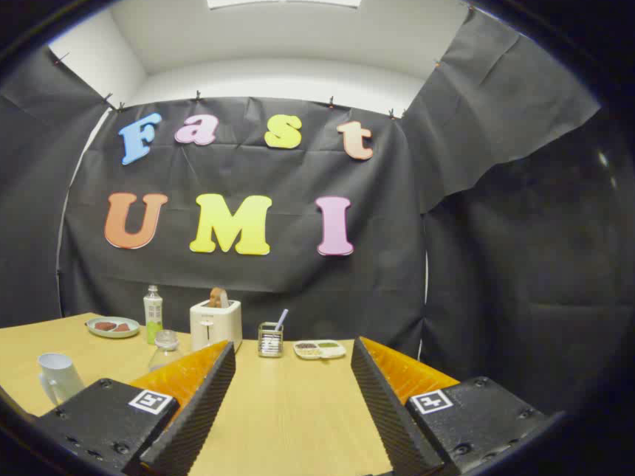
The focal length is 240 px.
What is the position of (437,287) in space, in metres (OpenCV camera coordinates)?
(0.509, 0.230, 0.890)

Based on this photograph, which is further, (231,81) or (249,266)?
(231,81)

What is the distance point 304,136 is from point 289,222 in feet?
1.81

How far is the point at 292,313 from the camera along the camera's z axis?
2.959ft

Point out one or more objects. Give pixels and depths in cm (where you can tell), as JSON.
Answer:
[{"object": "plate", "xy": [113, 327], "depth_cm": 53.3}, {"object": "bottle", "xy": [153, 315], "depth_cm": 55.3}, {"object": "table", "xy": [283, 428]}, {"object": "toaster", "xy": [215, 323], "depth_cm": 56.5}, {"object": "cup", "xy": [58, 377]}]

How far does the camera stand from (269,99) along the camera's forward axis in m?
1.16

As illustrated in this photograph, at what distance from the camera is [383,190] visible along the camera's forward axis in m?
1.09

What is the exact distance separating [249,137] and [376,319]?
115.0cm

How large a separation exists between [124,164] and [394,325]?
1.60m

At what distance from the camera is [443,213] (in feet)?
2.91

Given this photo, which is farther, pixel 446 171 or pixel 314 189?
pixel 314 189

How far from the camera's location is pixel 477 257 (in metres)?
0.68

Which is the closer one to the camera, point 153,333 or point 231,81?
point 153,333

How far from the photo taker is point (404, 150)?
115.0 centimetres

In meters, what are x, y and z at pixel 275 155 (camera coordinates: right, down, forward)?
(-0.192, -0.457, 1.066)

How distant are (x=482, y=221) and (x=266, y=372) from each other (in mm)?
833

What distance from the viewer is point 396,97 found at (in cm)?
135.1

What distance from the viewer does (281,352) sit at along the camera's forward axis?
616 mm
